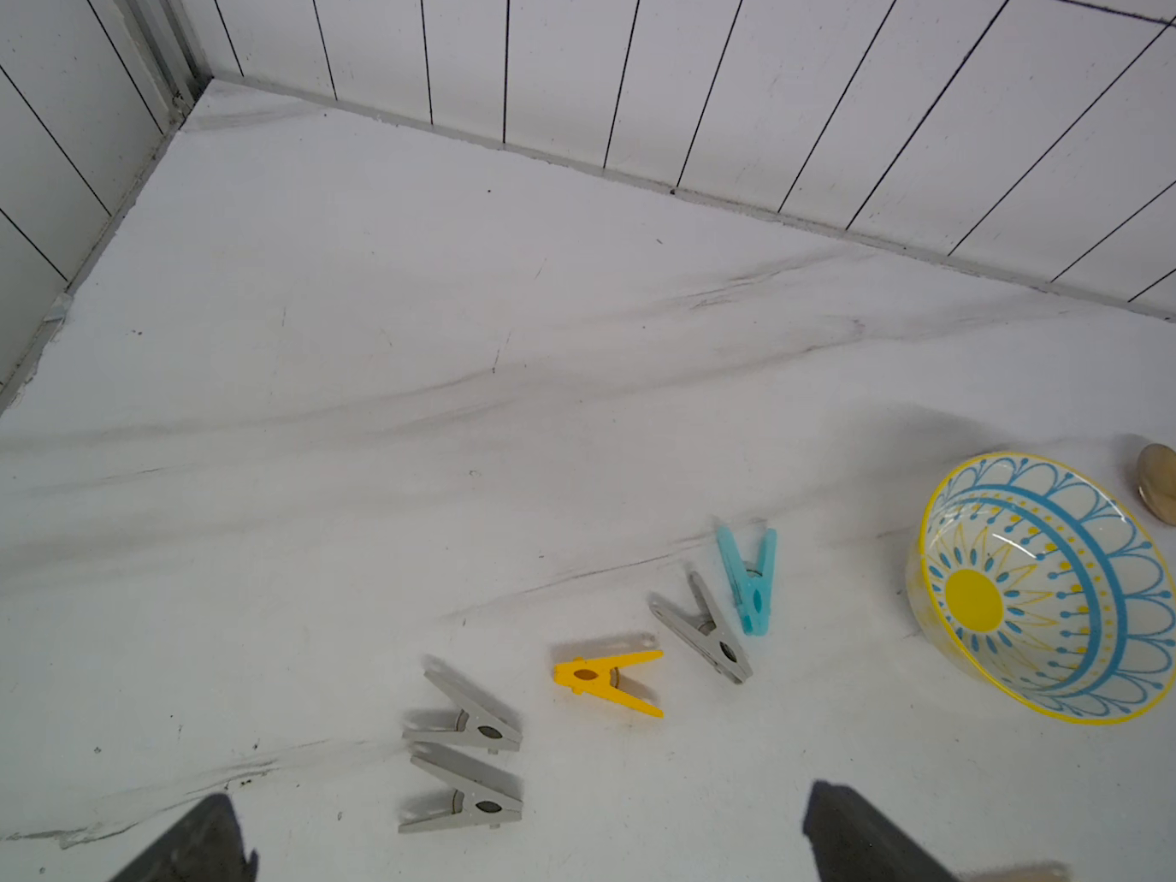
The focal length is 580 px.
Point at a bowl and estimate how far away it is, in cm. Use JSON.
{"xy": [1040, 585], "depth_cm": 31.1}
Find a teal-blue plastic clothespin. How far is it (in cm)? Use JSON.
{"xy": [749, 582], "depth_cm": 30.8}
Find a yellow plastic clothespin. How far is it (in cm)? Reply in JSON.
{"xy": [583, 674], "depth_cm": 28.8}
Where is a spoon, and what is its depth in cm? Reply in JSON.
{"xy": [1165, 478], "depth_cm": 34.2}
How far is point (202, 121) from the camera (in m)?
0.41
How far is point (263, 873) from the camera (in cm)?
25.5
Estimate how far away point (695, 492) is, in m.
0.33
